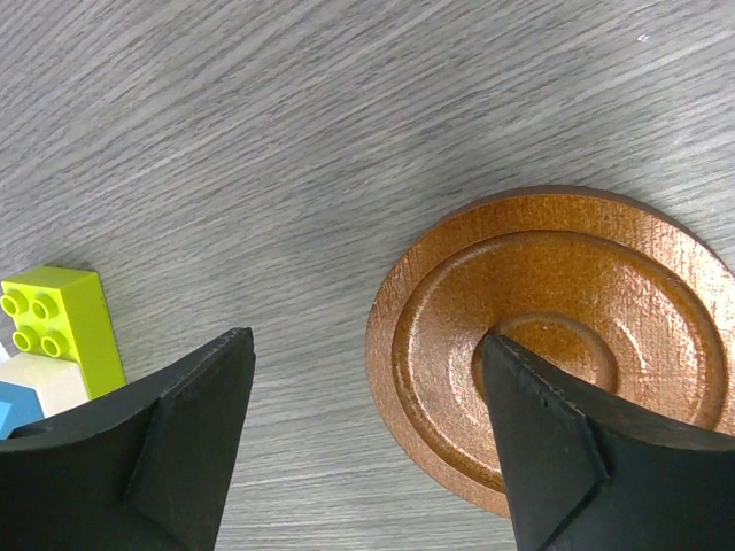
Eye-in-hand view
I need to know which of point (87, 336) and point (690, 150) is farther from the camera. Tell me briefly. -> Looks like point (87, 336).
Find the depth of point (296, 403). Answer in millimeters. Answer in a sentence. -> It's about 194 mm away.
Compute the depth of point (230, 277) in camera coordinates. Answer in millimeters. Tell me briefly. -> Roughly 182 mm from the viewpoint.
